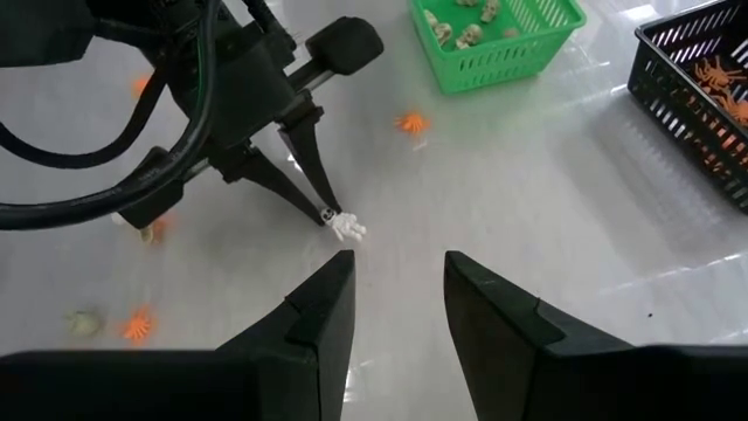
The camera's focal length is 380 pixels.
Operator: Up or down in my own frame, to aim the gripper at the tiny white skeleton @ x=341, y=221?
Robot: down
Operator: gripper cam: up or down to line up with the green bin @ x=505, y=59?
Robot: up
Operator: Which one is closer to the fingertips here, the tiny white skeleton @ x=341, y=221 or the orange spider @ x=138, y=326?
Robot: the tiny white skeleton
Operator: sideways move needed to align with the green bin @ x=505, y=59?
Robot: 9.2 centimeters right
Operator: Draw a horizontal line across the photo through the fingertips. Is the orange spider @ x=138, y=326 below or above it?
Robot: below
